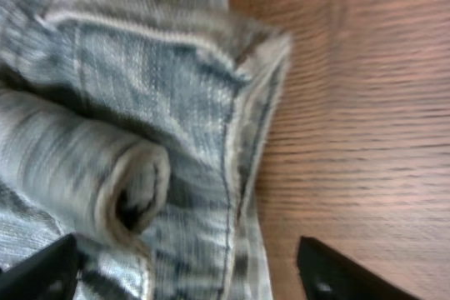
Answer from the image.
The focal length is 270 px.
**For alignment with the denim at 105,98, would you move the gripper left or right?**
left

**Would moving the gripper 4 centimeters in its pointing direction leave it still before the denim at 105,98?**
no

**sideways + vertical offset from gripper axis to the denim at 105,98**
3.2 centimeters to the left and 4.7 centimeters up

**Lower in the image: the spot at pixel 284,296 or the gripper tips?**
the spot at pixel 284,296

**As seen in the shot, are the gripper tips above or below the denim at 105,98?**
below

